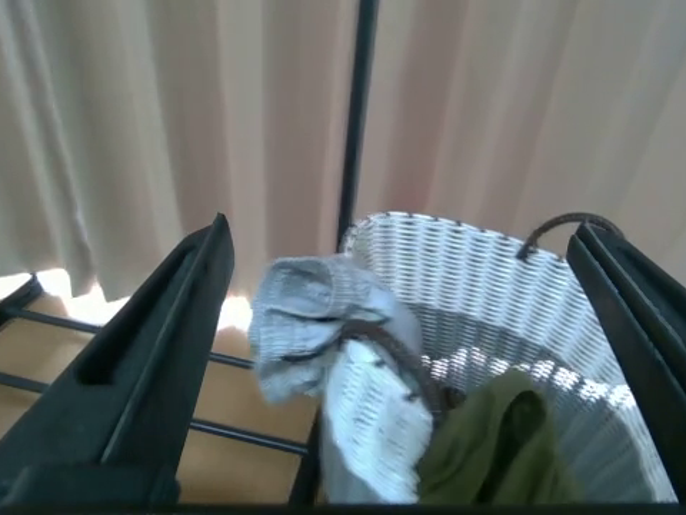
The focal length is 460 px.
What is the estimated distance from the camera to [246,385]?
87.6 cm

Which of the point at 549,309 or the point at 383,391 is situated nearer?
the point at 383,391

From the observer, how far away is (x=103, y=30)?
718 mm

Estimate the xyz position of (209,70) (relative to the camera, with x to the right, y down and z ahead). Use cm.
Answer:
(-20.8, -29.2, 73.6)

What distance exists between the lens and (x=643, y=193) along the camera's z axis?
830 mm

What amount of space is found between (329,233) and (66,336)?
0.55 meters

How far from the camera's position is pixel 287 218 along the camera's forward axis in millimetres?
921

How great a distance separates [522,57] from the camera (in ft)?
2.29

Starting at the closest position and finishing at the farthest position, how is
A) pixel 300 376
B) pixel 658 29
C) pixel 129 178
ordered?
pixel 300 376
pixel 658 29
pixel 129 178

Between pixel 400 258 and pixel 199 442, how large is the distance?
45.6 centimetres

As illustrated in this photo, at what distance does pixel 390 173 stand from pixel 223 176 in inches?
11.91

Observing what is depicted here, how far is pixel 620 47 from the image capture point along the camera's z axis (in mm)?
679

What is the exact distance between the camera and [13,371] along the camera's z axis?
861 millimetres

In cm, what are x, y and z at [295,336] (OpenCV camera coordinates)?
(-4.5, 7.6, 44.6)

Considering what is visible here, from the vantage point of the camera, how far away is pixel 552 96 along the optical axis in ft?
2.39

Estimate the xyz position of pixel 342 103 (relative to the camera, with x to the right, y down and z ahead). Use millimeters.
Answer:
(0, -253, 766)

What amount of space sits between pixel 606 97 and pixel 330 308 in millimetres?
621

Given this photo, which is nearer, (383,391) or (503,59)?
(383,391)

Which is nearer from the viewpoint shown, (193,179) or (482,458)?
(482,458)

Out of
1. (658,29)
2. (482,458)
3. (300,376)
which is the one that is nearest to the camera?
(482,458)

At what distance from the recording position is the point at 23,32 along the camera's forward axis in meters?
0.75

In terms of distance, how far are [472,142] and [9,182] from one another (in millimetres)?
845

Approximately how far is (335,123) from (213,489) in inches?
24.29
